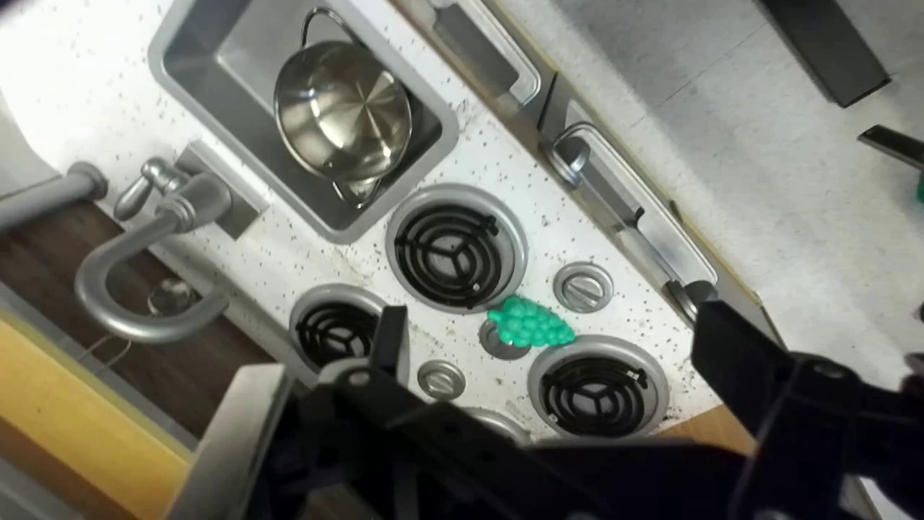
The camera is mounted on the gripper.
Do you know how wide the pot is?
=> 12.7 centimeters.
Camera-to-sink range?
=> 51.8 centimeters.
What distance is the pot from the camera at?
=> 48.1 centimeters.
In the actual world, the sink seen at (237, 43) is how far from the pot seen at (342, 108)?
=> 13.8 centimeters.
